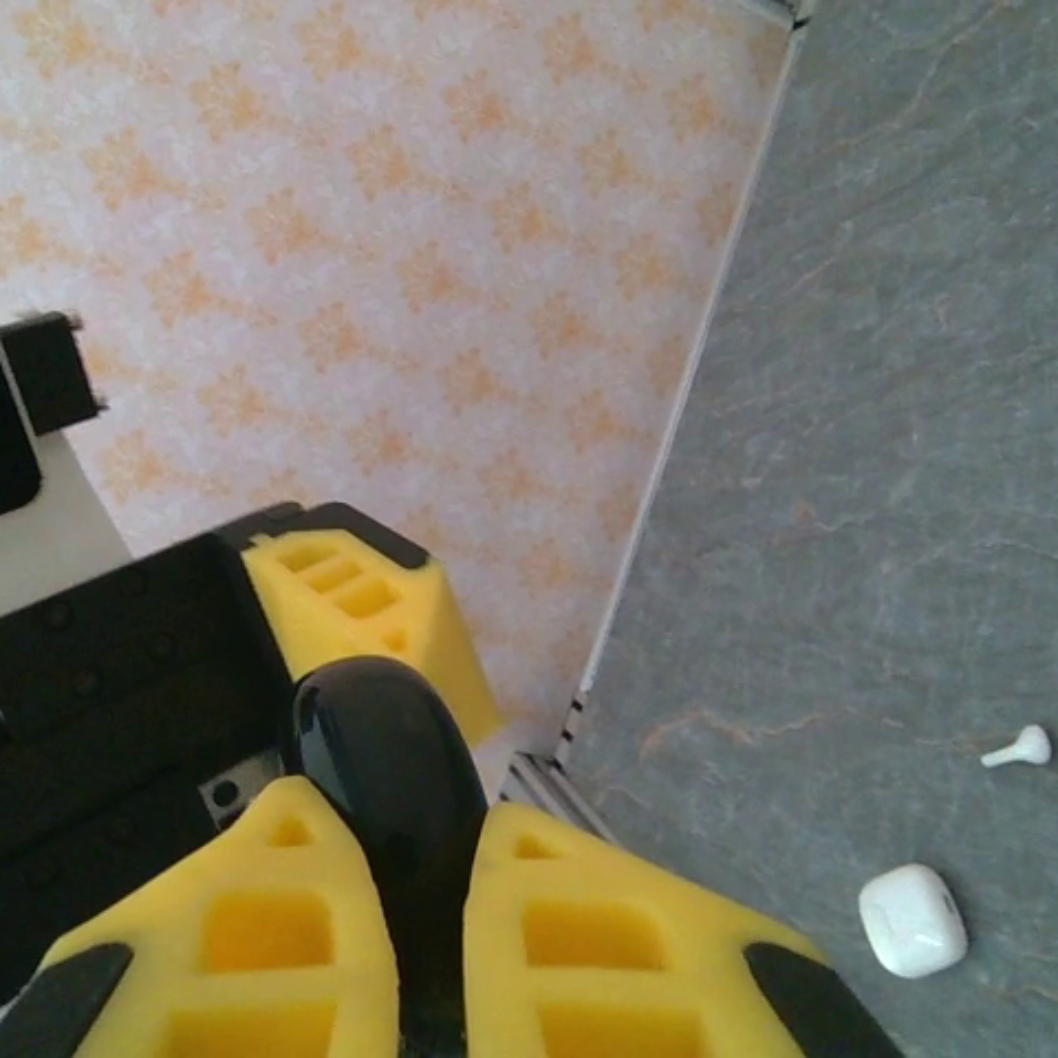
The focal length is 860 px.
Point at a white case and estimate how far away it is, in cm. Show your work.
Pixel: (911, 922)
Edges: (869, 939), (957, 903)
Apparent size = √((957 - 869)² + (939 - 903)²) = 95 px
Physical size ≈ 4.4 cm
Depth = focal length × physical size / apparent size = 860 × 4.4 / 95 = 39.8 cm
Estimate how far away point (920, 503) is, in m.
0.471
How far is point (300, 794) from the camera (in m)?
0.089
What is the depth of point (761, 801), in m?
0.529
